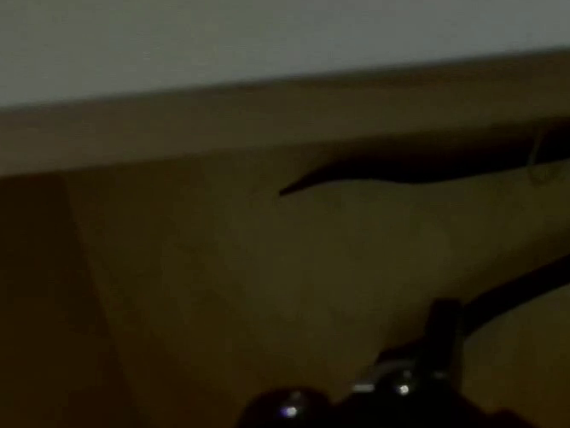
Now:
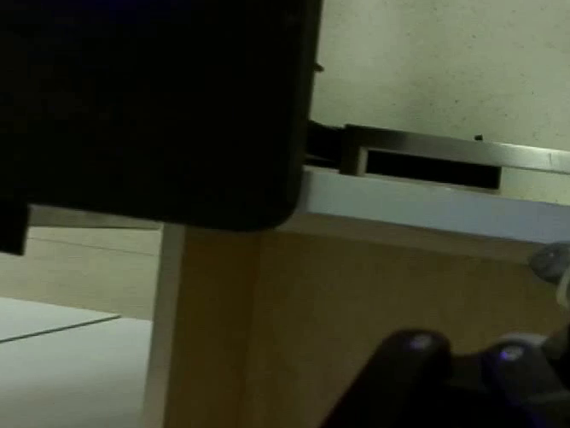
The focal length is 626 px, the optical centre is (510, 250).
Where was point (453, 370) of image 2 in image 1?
on the gripper
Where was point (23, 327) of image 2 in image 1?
out of view
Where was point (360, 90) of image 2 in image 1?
out of view
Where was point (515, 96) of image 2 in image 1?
out of view
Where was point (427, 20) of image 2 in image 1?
out of view
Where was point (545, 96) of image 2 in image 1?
out of view
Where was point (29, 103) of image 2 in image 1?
out of view
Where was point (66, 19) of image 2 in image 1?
out of view
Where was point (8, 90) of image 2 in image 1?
out of view
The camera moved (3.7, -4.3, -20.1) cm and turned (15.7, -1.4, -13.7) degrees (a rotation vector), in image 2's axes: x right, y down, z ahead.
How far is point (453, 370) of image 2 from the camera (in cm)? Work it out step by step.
Match in image 1: it moves with the camera, so can't triangulate
Estimated depth ≈ 12.1 cm
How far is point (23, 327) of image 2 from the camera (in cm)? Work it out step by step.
Match in image 1: out of view, so can't triangulate
Estimated depth ≈ 86.4 cm
